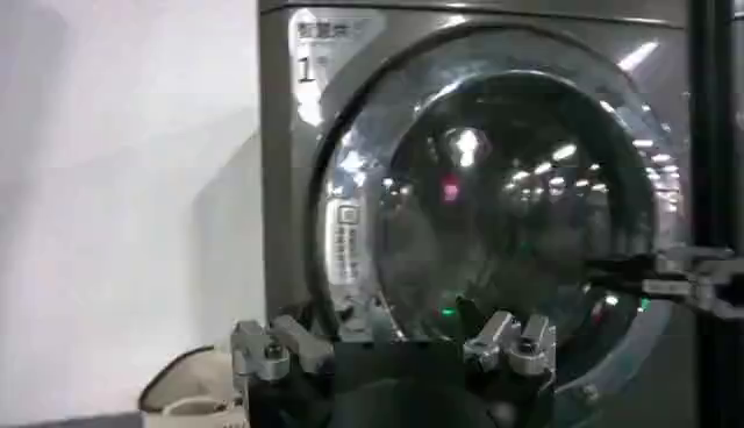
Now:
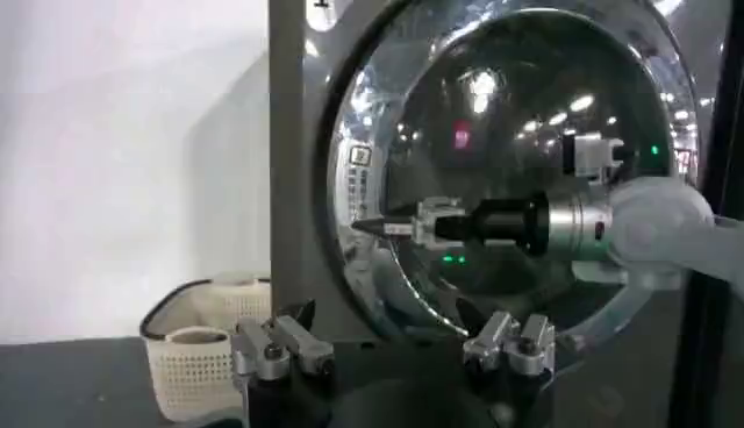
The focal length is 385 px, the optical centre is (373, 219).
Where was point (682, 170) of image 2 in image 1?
[670, 209]
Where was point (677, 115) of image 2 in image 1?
[655, 159]
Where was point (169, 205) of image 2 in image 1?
[172, 272]
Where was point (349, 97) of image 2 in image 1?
[335, 159]
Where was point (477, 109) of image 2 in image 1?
[463, 164]
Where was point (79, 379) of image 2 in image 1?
out of view
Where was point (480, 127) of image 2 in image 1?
[468, 180]
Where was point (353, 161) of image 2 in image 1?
[341, 220]
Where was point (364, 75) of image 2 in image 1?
[349, 137]
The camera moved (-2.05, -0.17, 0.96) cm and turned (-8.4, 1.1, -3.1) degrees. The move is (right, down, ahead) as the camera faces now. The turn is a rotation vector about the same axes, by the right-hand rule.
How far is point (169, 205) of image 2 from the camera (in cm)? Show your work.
Same point in image 1: (172, 272)
Lens distortion: small
Corrected for the turn = (172, 272) rotated by (8.4, -1.1, 3.1) degrees = (163, 204)
Parallax in x = 163 - 169 = -6 px, too small to triangulate
Estimated depth ≈ 109.0 cm
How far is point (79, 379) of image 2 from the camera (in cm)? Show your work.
Same point in image 1: out of view, so can't triangulate
Estimated depth ≈ 89.0 cm
